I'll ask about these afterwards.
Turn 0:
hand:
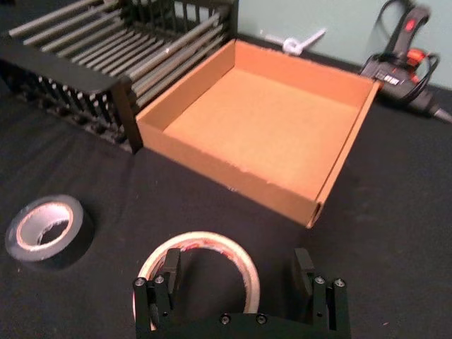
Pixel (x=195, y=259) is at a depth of 229 millimetres.
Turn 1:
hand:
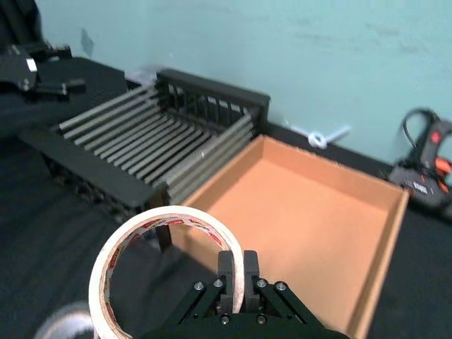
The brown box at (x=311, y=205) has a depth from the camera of 359 millimetres.
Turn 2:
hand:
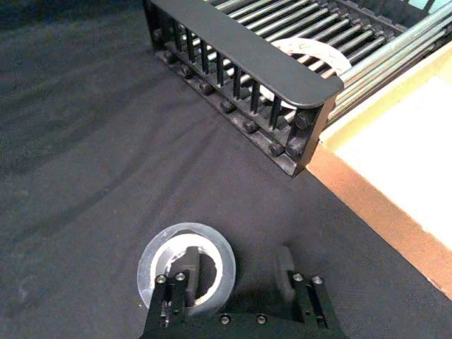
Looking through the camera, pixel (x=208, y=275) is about 177 millimetres away.
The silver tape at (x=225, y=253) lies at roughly 171 millimetres from the camera.
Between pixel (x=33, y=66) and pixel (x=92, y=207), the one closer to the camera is pixel (x=92, y=207).
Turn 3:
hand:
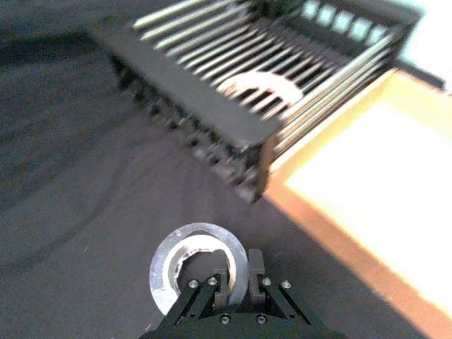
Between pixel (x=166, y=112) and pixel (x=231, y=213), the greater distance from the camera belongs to pixel (x=166, y=112).
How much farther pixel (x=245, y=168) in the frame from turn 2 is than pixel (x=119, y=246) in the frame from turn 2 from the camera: 34 millimetres.
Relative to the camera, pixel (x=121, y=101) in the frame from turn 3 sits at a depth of 328 millimetres.
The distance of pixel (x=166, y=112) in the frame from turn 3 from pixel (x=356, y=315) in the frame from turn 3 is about 244 millimetres.
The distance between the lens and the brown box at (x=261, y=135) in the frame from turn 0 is 320 millimetres.
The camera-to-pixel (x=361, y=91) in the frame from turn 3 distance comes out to 274 millimetres.
